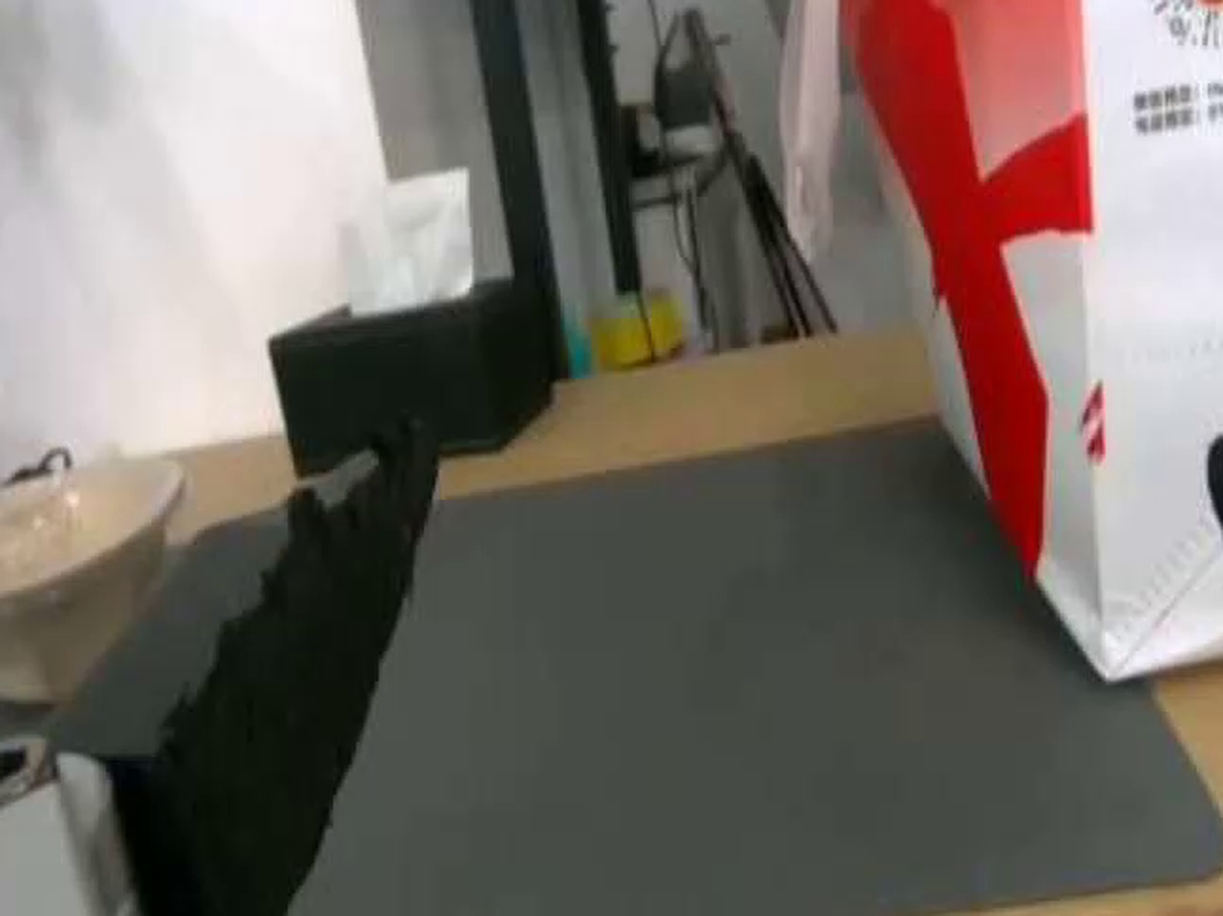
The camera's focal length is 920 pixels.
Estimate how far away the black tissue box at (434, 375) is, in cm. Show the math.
Real size ≈ 23.0 cm
Edge pixels: (281, 405), (549, 353)
Size in pixels = √((549 - 281)² + (405 - 353)²) = 273 px
Distance from the camera = focal length · real size / size in pixels = 920 · 23.0 / 273 = 77.5 cm
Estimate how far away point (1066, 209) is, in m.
0.332
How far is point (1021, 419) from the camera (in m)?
0.369
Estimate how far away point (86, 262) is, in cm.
95.2
